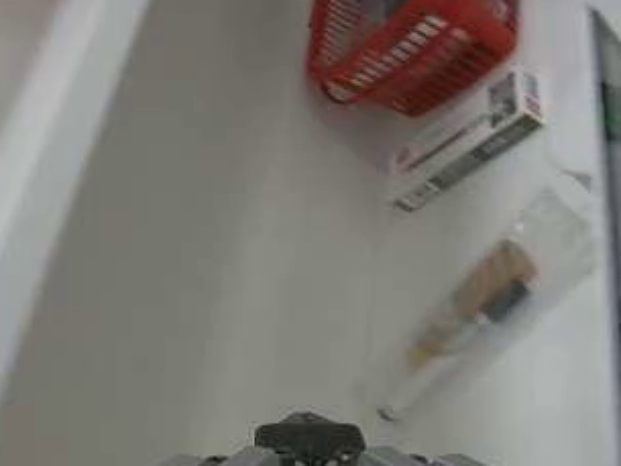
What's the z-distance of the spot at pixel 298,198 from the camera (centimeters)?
The depth is 69.2 cm.
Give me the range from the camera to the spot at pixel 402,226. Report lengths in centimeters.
The depth is 71.0 cm.
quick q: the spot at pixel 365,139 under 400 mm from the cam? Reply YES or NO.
NO
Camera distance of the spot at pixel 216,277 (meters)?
About 0.603 m from the camera.
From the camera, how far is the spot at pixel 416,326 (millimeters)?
611 mm, roughly.
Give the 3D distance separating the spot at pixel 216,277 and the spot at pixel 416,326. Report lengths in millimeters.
Approximately 155 mm.
